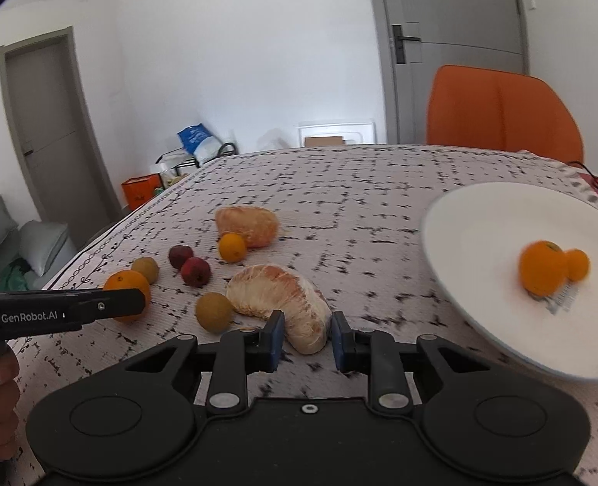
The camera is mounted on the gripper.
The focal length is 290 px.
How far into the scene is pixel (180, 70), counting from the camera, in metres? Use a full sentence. Pixel (180, 70) has a depth from the camera of 1.68 m.
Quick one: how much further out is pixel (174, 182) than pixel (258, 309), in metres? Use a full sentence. From the camera, pixel (174, 182) is more distant than pixel (258, 309) by 1.86 m.
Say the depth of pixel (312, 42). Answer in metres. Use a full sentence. The image puts pixel (312, 42) at a depth of 1.37 m.
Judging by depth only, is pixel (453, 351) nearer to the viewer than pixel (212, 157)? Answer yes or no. yes
